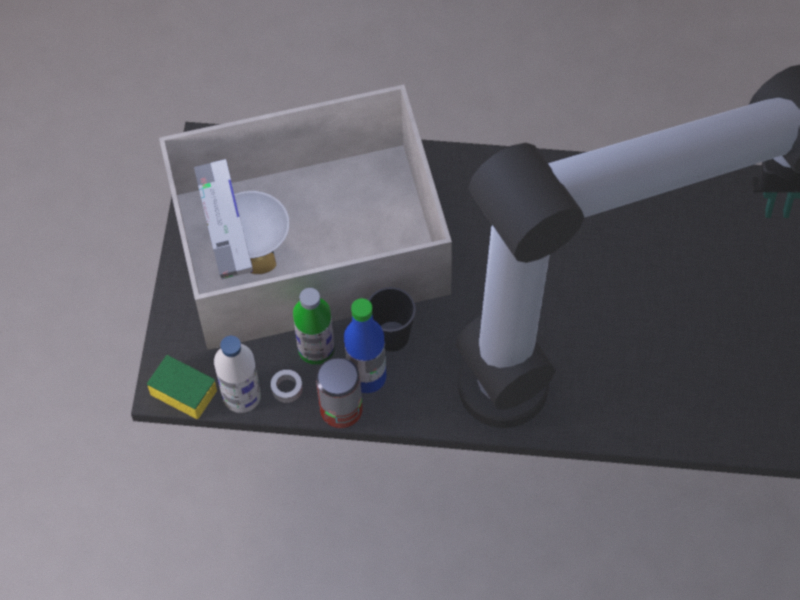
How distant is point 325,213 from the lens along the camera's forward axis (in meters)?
3.13

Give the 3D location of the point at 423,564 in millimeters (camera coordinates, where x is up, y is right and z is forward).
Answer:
(-496, 44, 3565)

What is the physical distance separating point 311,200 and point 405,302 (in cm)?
28.5

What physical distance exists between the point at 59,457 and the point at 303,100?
3.086 feet

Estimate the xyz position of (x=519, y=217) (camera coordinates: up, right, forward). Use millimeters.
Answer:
(106, 153, 2440)

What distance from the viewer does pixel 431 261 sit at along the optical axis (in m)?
2.95

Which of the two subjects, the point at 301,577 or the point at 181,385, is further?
the point at 301,577

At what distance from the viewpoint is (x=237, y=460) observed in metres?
3.67

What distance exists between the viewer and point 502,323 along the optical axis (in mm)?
2711

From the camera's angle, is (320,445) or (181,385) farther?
(320,445)

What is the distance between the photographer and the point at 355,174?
3.17m

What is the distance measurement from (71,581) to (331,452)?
548 mm

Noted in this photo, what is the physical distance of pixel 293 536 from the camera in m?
3.60

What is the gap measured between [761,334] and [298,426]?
2.450 ft

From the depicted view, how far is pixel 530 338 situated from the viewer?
109.07 inches

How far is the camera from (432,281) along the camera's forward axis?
3.01 meters

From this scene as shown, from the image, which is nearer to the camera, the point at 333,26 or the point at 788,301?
the point at 788,301
